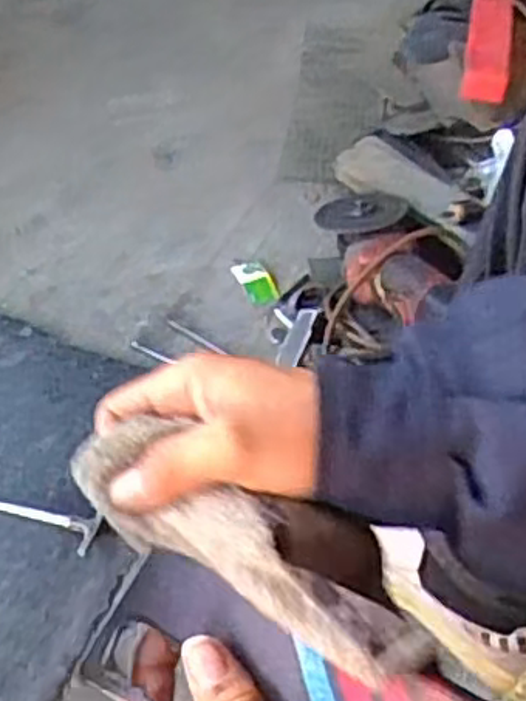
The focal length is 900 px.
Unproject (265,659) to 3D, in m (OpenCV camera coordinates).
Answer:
(0.001, 0.124, 0.359)

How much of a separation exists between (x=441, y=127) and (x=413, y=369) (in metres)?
0.743

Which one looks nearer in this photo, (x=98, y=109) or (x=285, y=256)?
(x=285, y=256)

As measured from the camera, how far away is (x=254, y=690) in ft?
1.138

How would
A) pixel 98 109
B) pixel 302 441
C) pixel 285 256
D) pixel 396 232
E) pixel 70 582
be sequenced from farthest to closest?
pixel 98 109, pixel 285 256, pixel 396 232, pixel 70 582, pixel 302 441

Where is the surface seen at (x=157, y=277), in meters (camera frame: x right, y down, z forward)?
(-0.121, -0.083, 1.016)

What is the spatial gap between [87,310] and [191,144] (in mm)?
280

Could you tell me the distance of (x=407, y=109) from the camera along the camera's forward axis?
3.671ft

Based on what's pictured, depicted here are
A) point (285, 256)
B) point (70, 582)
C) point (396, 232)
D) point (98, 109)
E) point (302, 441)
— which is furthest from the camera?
point (98, 109)

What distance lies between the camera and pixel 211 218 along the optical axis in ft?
3.509

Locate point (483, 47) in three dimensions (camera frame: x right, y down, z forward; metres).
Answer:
(0.232, -0.321, 0.978)

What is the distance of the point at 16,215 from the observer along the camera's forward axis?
1.071 m

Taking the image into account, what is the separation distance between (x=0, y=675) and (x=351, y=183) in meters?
0.635

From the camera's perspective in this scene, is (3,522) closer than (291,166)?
Yes

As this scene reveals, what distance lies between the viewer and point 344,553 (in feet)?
1.201

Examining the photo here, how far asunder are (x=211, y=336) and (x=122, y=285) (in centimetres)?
12.1

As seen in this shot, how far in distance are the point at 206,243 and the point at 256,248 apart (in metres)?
0.059

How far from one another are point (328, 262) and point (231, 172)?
0.616ft

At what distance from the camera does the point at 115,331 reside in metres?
0.963

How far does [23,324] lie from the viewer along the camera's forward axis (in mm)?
963

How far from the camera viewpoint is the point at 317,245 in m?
1.027

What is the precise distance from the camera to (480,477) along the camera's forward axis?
1.128 feet

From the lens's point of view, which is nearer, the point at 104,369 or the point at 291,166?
the point at 104,369
